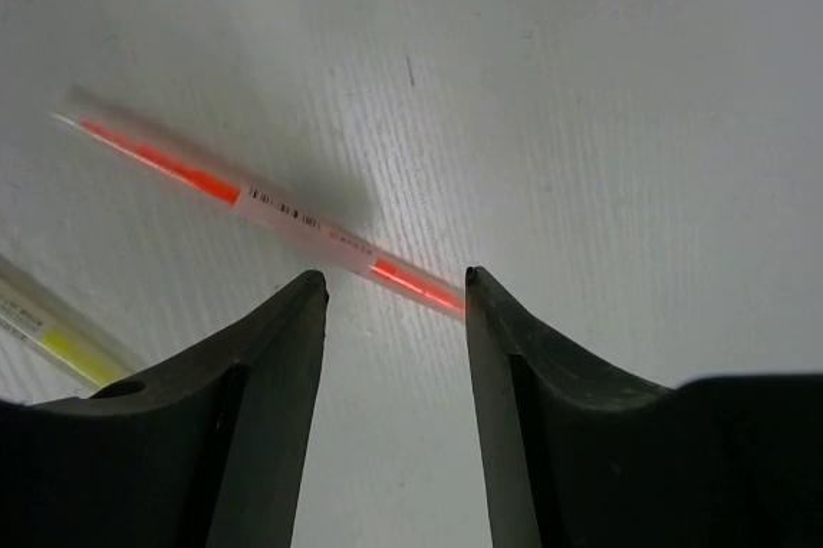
Which lateral side of the orange pen seen at (263,204), as seen in the photo, are the fingertips on? Answer: right
relative to the yellow pen seen at (25,319), is the orange pen seen at (263,204) left or right in the picture? Answer: right
Vertically in the image, from the yellow pen seen at (25,319) to the orange pen seen at (263,204): up or down? Answer: up
